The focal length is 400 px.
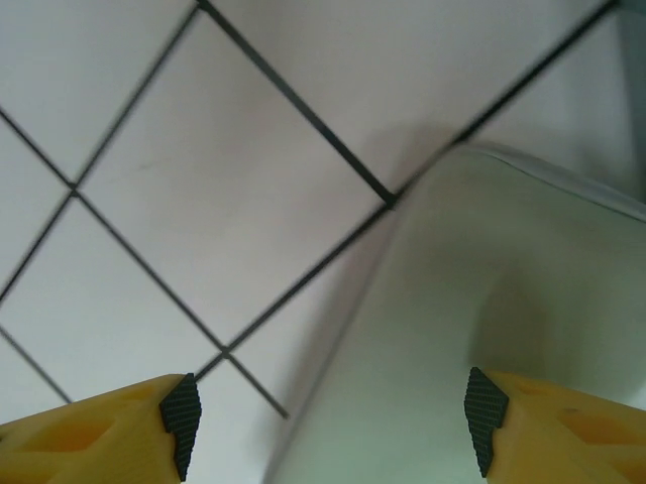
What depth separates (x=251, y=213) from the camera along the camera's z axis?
15.8 cm

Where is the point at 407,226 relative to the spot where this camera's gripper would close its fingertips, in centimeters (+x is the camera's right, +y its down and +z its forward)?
(2.5, -4.1, 3.4)

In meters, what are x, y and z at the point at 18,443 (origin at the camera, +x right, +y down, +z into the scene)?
(-0.048, 0.031, 0.063)

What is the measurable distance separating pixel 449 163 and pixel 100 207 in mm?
148

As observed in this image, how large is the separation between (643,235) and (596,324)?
1.10 inches

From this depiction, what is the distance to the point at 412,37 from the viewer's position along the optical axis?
0.128 meters

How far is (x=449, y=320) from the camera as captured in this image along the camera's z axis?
0.422 ft

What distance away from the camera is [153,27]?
14.9 cm

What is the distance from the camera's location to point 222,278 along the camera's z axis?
169mm

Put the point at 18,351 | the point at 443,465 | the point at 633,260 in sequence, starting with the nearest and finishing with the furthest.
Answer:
the point at 633,260, the point at 443,465, the point at 18,351

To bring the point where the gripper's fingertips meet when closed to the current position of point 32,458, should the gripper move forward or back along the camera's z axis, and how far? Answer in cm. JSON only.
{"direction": "back", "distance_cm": 3.4}

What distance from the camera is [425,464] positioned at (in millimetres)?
145

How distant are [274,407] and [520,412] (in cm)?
13.1

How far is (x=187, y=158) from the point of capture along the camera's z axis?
159 mm

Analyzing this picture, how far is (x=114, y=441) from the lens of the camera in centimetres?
6.3

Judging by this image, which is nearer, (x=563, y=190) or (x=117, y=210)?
(x=563, y=190)

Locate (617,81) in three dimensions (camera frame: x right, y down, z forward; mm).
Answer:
(87, -49, 117)

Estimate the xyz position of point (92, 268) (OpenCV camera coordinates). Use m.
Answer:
(-0.108, 0.011, 0.186)

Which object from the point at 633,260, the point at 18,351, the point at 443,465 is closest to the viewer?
the point at 633,260

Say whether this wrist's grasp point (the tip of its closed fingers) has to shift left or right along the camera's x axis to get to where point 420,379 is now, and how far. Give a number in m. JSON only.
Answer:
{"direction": "right", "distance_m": 0.032}

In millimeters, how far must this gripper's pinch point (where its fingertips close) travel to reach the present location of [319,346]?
71

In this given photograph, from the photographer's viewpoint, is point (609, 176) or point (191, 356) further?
point (191, 356)

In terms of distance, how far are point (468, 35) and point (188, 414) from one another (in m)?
0.134

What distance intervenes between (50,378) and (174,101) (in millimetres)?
165

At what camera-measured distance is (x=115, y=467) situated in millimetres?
61

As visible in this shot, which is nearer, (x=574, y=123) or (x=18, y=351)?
(x=574, y=123)

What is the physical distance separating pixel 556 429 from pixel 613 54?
0.111 metres
